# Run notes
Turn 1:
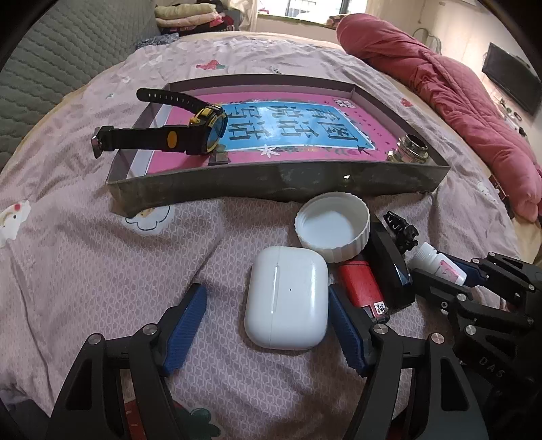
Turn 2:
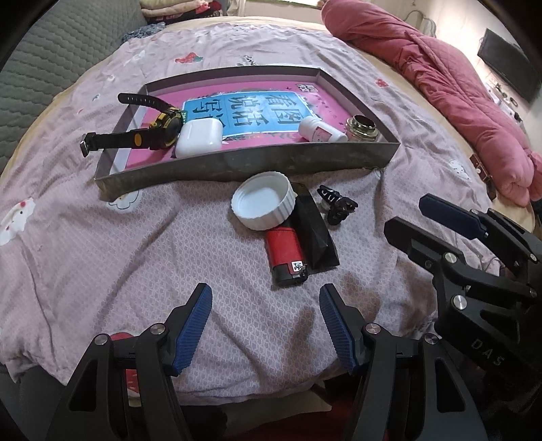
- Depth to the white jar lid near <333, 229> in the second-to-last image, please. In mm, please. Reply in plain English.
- Roughly 128 millimeters from the viewpoint.
